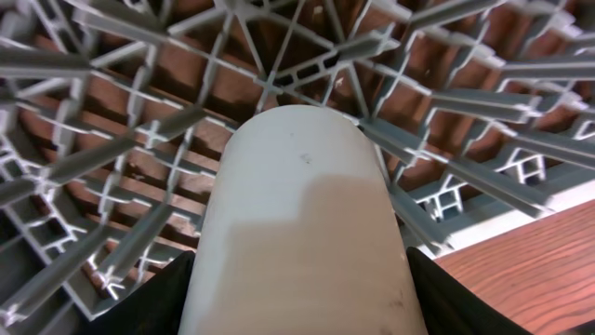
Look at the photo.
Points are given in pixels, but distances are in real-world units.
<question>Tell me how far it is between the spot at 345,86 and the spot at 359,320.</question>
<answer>approx. 178 mm</answer>
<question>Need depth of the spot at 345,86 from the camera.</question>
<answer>approx. 213 mm</answer>
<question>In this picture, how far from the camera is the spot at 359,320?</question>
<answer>approx. 60 mm</answer>
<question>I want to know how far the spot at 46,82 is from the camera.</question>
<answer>approx. 189 mm</answer>
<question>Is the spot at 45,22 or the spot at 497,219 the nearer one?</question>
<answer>the spot at 45,22</answer>
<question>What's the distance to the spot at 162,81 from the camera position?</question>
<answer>approx. 205 mm</answer>
